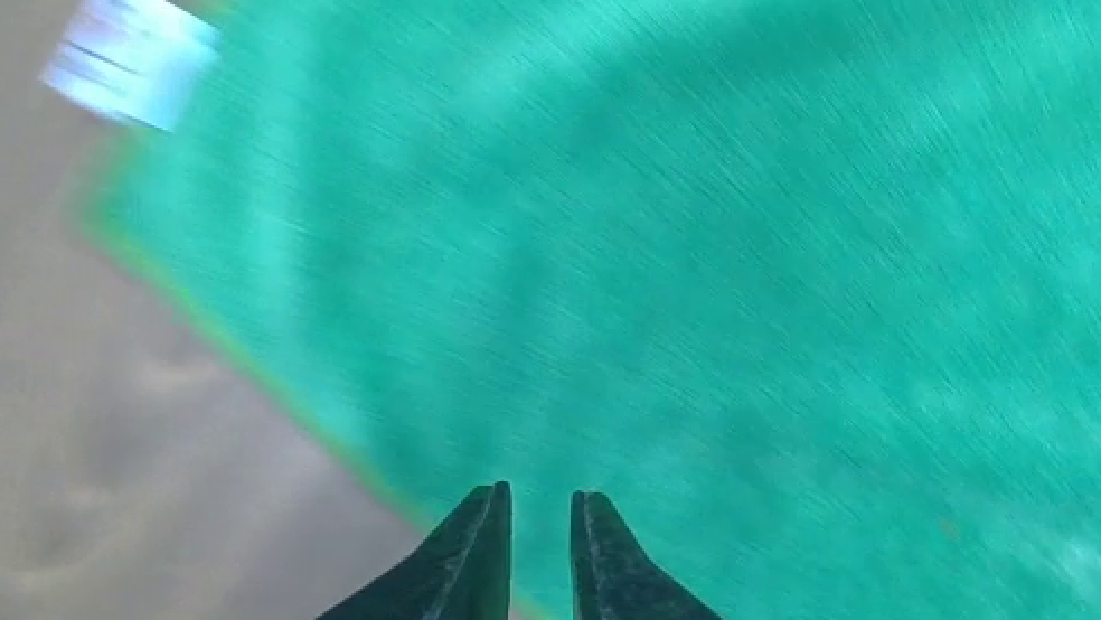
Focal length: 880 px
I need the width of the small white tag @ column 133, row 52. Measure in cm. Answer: Looks like 2.9 cm.
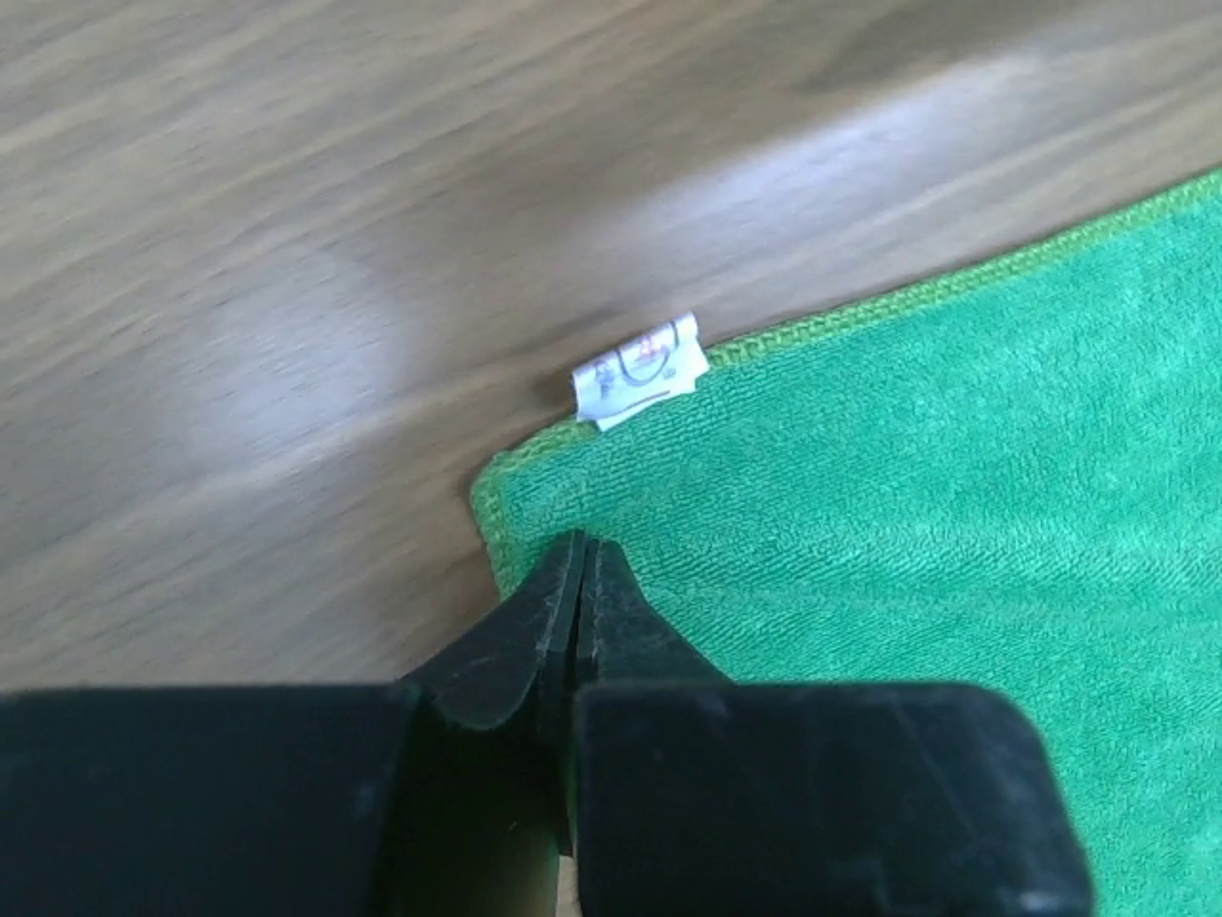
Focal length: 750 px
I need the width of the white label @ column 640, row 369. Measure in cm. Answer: Looks like 1.3 cm.
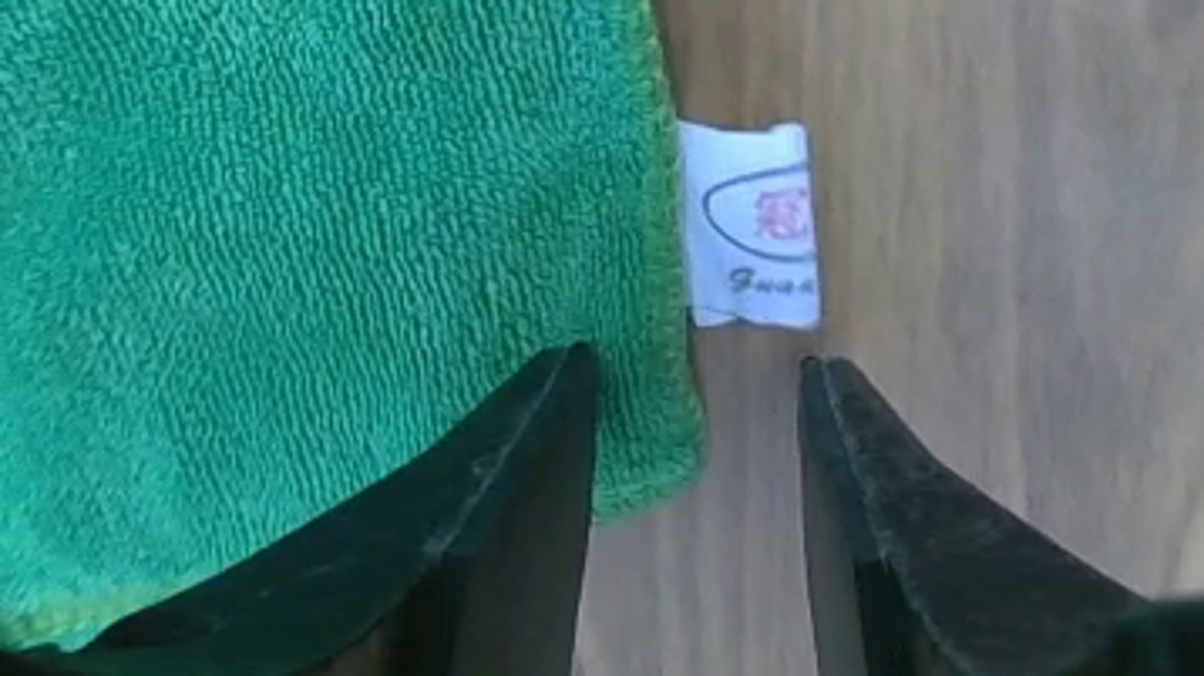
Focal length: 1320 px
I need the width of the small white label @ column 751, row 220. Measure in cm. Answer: Looks like 1.5 cm.
